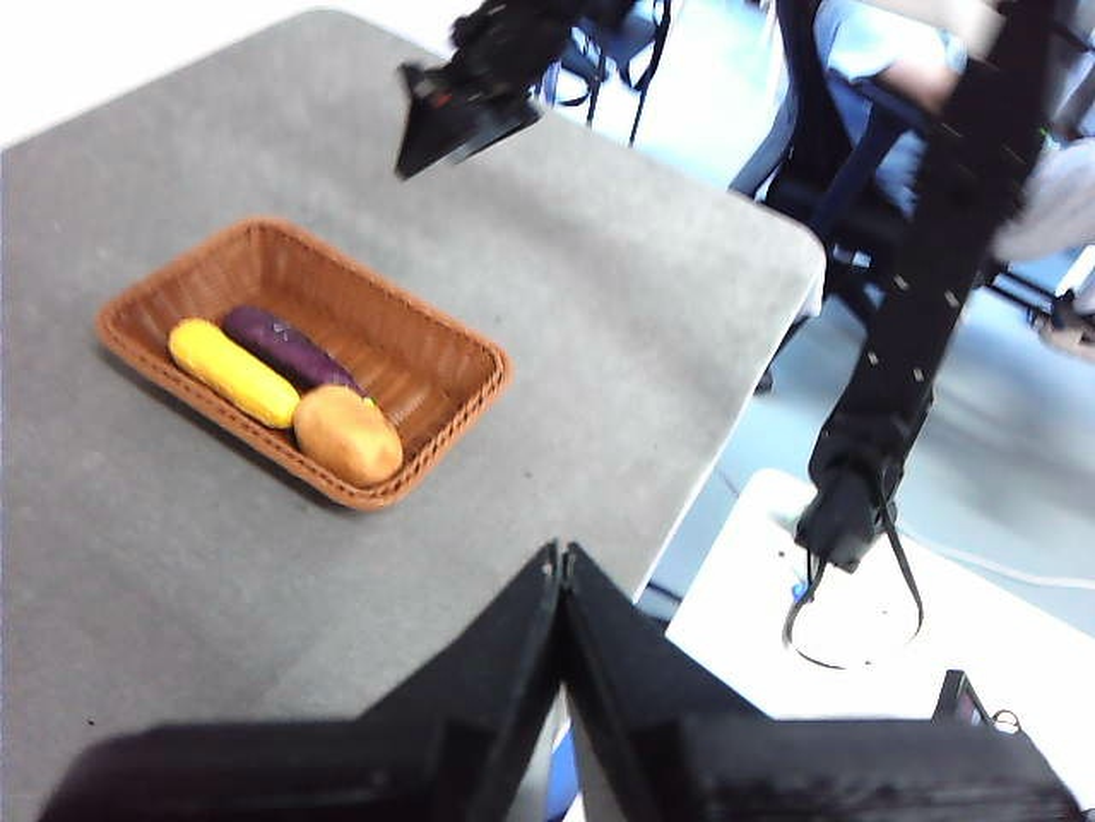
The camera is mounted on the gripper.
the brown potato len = 88 millimeters.
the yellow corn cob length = 111 millimeters.
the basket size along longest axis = 278 millimeters.
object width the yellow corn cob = 37 millimeters.
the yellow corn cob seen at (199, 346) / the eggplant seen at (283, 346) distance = 60 millimeters.
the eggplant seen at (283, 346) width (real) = 38 millimeters.
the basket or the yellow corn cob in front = The yellow corn cob.
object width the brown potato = 61 millimeters.
